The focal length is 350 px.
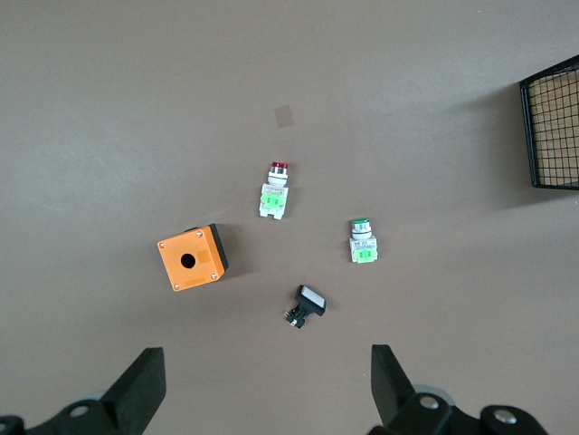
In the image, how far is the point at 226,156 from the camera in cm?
53.5

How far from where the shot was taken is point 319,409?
59.0 centimetres

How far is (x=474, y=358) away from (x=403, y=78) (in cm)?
45.3

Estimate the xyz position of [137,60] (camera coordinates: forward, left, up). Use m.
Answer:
(0.520, 0.231, 0.241)

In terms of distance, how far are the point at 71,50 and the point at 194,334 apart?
0.480 metres

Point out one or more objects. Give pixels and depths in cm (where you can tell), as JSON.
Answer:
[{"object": "small black switch", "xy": [305, 305], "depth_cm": 53.2}, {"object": "red button", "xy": [275, 191], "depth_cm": 51.5}, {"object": "green-tipped switch", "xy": [363, 243], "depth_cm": 51.7}, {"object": "wire basket", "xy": [551, 126]}]

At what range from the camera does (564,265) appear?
1.751 feet

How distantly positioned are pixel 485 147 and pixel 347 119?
20.7 cm

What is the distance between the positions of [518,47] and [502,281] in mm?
343

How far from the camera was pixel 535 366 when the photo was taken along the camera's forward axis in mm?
560

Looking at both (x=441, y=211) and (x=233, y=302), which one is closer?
(x=441, y=211)

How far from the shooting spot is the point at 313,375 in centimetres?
58.1

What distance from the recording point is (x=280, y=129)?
52.5cm

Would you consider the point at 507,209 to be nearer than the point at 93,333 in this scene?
Yes

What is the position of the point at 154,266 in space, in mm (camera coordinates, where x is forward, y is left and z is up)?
(566, 224, -74)

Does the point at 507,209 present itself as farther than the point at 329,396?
No

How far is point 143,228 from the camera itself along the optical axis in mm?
558

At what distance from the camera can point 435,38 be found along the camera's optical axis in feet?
1.626
